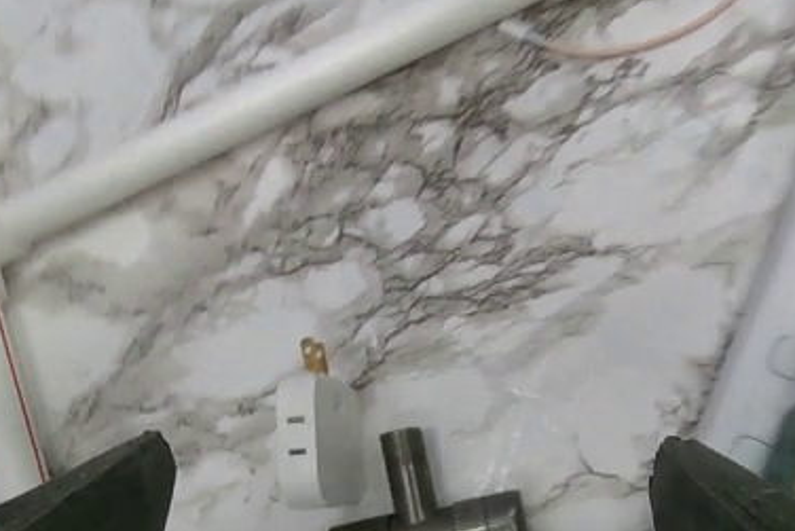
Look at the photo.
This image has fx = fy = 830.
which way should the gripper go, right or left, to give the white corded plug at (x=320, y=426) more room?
right
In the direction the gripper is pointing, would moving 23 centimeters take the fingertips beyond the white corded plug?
yes
